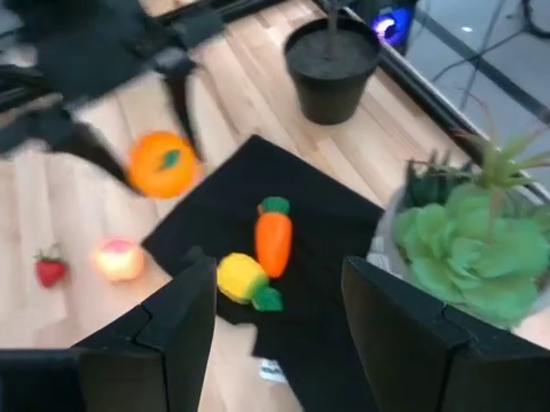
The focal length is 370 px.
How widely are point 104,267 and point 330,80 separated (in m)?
0.340

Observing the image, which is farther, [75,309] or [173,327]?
[75,309]

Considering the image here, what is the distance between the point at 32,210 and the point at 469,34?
7.141 feet

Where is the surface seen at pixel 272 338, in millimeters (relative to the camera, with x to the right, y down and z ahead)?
(-3, 136, 382)

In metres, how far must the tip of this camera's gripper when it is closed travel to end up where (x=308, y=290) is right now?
0.305

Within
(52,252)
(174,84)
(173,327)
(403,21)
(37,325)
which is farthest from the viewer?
(403,21)

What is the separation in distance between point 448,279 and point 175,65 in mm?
240

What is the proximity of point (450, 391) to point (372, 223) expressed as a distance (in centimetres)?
39.5

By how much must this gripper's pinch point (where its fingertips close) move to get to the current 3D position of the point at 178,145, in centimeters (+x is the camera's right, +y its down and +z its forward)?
(-7.9, -6.7, 17.8)

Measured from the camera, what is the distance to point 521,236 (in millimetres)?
259

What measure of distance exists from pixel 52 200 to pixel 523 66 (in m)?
2.078

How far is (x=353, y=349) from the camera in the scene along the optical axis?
0.367 m

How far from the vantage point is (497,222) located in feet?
0.856

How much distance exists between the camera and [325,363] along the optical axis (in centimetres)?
36.0

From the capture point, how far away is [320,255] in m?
0.423

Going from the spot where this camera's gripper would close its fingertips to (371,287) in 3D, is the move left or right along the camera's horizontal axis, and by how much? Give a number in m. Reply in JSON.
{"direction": "right", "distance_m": 0.019}

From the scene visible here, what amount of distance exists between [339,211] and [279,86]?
0.250m

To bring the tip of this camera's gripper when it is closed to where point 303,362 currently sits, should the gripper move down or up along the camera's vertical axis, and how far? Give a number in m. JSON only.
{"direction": "down", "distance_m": 0.132}

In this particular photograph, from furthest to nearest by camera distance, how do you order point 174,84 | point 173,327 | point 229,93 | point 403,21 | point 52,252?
point 403,21, point 229,93, point 52,252, point 174,84, point 173,327

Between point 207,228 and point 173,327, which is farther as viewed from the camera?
point 207,228

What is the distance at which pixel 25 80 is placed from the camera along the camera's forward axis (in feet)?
1.929

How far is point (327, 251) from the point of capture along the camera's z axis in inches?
16.74

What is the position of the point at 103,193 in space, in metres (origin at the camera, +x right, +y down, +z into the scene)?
(-0.238, -0.017, 0.501)

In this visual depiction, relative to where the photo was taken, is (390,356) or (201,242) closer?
(390,356)

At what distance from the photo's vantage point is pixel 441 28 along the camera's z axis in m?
2.020

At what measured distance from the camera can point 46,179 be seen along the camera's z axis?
1.713 feet

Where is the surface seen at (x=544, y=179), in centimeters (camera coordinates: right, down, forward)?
(102.4, -10.3, 147.5)
